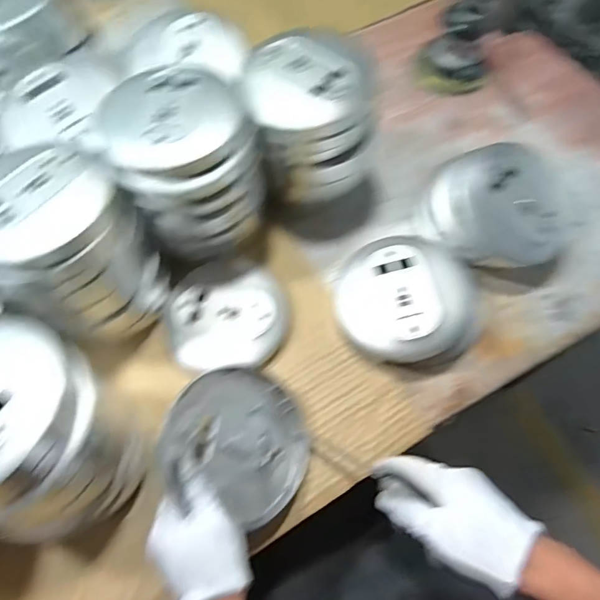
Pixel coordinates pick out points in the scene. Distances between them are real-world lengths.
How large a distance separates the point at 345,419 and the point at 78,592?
28.1cm

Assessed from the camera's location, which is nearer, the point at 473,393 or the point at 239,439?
the point at 239,439

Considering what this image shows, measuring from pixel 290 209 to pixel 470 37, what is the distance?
36.6 cm

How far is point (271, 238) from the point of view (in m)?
0.539

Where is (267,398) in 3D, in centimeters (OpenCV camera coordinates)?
(-3.2, 9.5, 42.4)

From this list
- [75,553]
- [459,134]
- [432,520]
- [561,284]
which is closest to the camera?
[432,520]

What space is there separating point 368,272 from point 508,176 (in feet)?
0.580

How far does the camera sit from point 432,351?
0.431 m

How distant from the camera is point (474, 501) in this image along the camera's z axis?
1.069ft

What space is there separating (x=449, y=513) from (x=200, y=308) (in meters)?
0.304

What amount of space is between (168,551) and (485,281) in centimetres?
41.4

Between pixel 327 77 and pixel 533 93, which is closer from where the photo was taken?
pixel 327 77

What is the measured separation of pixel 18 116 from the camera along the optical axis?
17.51 inches

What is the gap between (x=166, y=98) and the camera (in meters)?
0.401

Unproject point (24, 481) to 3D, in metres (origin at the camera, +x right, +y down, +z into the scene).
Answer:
(-0.188, 0.124, 0.300)

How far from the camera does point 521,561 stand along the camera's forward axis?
0.296m

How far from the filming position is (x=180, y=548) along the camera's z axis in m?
0.332

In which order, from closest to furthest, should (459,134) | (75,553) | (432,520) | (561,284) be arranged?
1. (432,520)
2. (75,553)
3. (561,284)
4. (459,134)

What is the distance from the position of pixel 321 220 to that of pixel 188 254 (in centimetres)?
16.8

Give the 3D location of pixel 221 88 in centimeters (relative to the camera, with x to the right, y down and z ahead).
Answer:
(-7.5, -20.4, 42.5)

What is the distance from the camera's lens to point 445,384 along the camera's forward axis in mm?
445

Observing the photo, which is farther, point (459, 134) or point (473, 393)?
point (459, 134)

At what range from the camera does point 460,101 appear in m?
0.643
